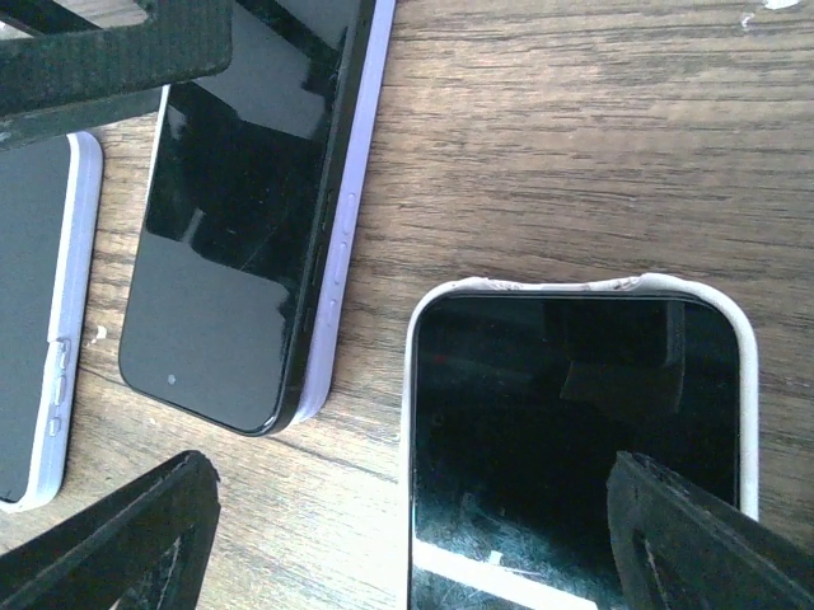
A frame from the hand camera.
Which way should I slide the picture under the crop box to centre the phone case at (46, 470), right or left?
right
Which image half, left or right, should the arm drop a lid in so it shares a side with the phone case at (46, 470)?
left
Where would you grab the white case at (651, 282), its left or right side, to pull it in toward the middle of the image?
left
